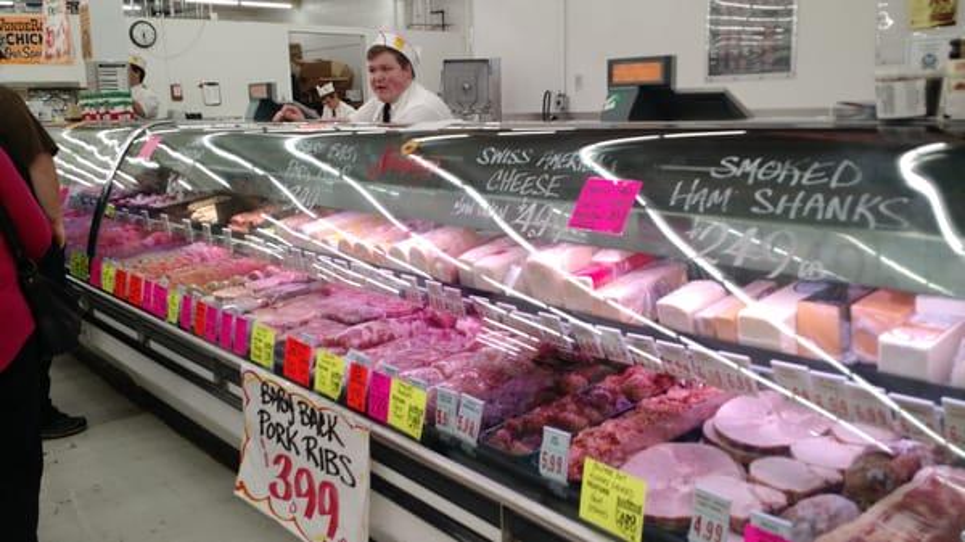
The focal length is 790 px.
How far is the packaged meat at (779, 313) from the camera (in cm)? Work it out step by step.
Edges: (739, 341), (827, 284)
Real span ≈ 22.0 cm
Span in pixels = √((827 - 739)² + (341 - 284)²) = 105 px
Depth = focal length · real span / span in pixels = 790 · 22.0 / 105 = 165.5 cm
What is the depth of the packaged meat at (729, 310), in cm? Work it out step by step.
Edges: (698, 333), (776, 282)
Real span ≈ 20.6 cm
Span in pixels = √((776 - 698)² + (333 - 282)²) = 93 px
Depth = focal length · real span / span in pixels = 790 · 20.6 / 93 = 175.0 cm
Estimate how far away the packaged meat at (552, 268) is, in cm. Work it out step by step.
Edges: (571, 243), (539, 300)
Real span ≈ 17.4 cm
Span in pixels = √((571 - 539)² + (300 - 243)²) = 65 px
Depth = focal length · real span / span in pixels = 790 · 17.4 / 65 = 211.5 cm
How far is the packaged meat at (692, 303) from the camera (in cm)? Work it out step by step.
Edges: (709, 280), (668, 327)
Real span ≈ 14.3 cm
Span in pixels = √((709 - 668)² + (327 - 280)²) = 62 px
Depth = focal length · real span / span in pixels = 790 · 14.3 / 62 = 182.2 cm
